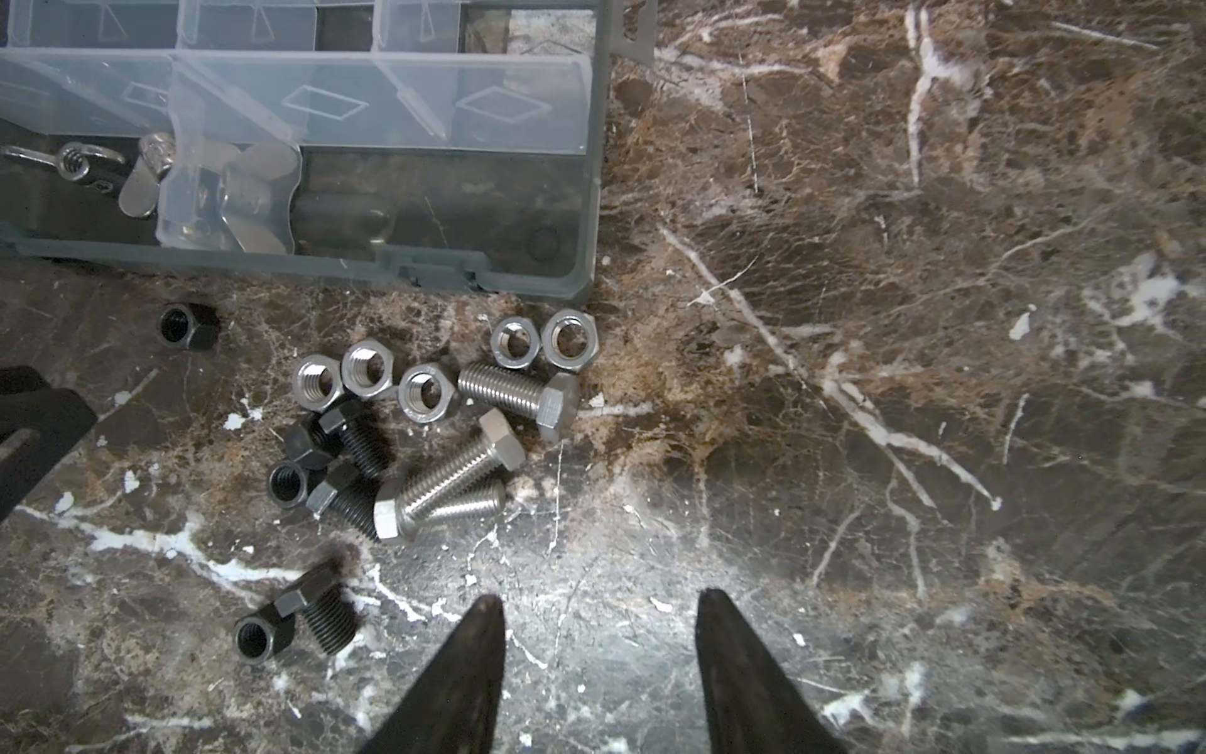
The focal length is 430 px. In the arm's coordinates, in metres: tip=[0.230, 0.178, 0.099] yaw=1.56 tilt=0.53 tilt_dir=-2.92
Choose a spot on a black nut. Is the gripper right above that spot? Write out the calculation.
Black nut: at (186, 320)
Spot straight below the gripper: (627, 508)
Error right in the picture: about -0.213 m
Error up in the picture: about 0.082 m
Picture right, in the arm's axes = (cos(yaw), sin(yaw)) = (cos(1.56), sin(1.56)) = (0.011, 1.000)
Picture up, in the arm's axes = (-sin(yaw), cos(yaw)) = (-1.000, 0.011)
Move = error right * picture right + error up * picture up = -0.213 * (0.011, 1.000) + 0.082 * (-1.000, 0.011) = (-0.084, -0.212) m
New position = tip + move = (0.230, 0.178) + (-0.084, -0.212) = (0.146, -0.034) m
Length of the move = sqrt((-0.084)^2 + (-0.212)^2) = 0.228 m
Lined up (within 0.02 m)? 0.228 >= 0.02, so no
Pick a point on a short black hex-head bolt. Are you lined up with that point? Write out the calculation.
Short black hex-head bolt: at (345, 420)
Spot straight below the gripper: (627, 508)
Error right in the picture: about -0.119 m
Error up in the picture: about 0.037 m
Picture right, in the arm's axes = (cos(yaw), sin(yaw)) = (cos(1.56), sin(1.56)) = (0.011, 1.000)
Picture up, in the arm's axes = (-sin(yaw), cos(yaw)) = (-1.000, 0.011)
Move = error right * picture right + error up * picture up = -0.119 * (0.011, 1.000) + 0.037 * (-1.000, 0.011) = (-0.038, -0.119) m
New position = tip + move = (0.230, 0.178) + (-0.038, -0.119) = (0.192, 0.059) m
Length of the move = sqrt((-0.038)^2 + (-0.119)^2) = 0.125 m
Lined up (within 0.02 m)? 0.125 >= 0.02, so no
